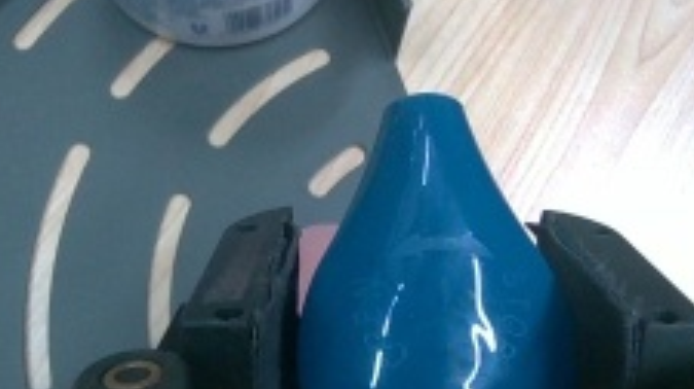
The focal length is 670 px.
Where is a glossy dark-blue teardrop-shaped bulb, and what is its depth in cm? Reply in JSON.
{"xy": [433, 322], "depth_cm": 8.7}
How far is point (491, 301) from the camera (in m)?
0.088
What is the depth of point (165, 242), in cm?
23.3
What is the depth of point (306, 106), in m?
0.248
